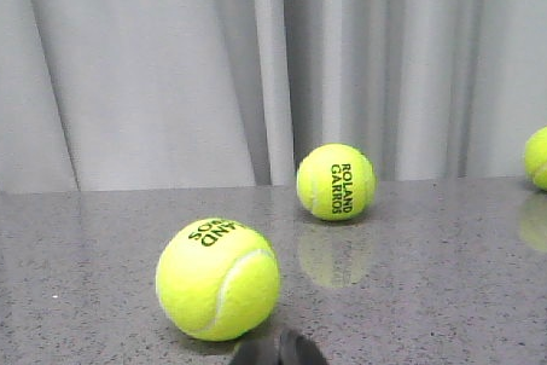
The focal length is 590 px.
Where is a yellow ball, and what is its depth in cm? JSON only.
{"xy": [219, 279], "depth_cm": 30.2}
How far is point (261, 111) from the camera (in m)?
0.65
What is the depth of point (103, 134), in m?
0.65
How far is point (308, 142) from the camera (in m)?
0.66
